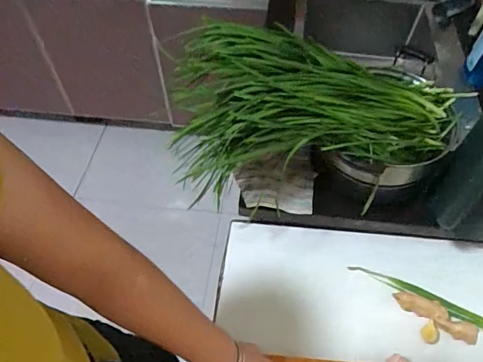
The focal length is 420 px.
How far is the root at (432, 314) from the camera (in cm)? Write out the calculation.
Opposite edges: (394, 292), (477, 340)
True size: about 15.9 cm
Size in pixels = sqrt((477 - 394)^2 + (340 - 292)^2) = 96 px
Depth = focal length * true size / size in pixels = 420 * 15.9 / 96 = 69.6 cm
